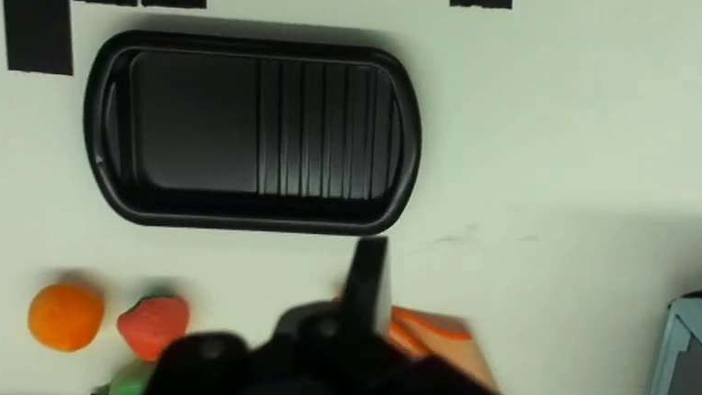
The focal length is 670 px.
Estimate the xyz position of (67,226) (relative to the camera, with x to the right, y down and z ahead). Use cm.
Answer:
(-23.4, 2.4, 59.6)

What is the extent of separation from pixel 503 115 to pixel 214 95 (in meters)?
0.234

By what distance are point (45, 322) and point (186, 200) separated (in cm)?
14.7

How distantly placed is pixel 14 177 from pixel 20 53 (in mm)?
102

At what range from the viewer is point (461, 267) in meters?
0.583

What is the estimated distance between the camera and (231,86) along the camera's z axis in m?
0.550

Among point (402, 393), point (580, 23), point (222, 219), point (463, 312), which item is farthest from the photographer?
point (463, 312)

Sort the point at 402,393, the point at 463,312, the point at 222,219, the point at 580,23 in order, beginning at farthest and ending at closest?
the point at 463,312 → the point at 222,219 → the point at 580,23 → the point at 402,393

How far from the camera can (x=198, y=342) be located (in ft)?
0.366

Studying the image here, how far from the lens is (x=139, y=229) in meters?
0.593

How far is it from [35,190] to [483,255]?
0.376m

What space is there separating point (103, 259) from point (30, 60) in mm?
170

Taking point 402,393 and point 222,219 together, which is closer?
point 402,393

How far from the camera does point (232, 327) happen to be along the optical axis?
24.20 inches

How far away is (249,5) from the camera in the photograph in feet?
1.753

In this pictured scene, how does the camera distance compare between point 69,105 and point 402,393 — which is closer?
point 402,393

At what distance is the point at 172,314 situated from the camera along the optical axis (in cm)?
58.2

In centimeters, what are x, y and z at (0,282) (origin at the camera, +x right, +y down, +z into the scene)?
(-29.4, 7.2, 61.5)

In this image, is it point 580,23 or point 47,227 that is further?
point 47,227

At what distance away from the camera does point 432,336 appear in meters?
0.588

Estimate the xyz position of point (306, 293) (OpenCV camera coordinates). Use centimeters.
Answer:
(-3.7, 8.4, 60.0)

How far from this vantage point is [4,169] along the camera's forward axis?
1.922ft

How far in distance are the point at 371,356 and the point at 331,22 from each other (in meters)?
0.456
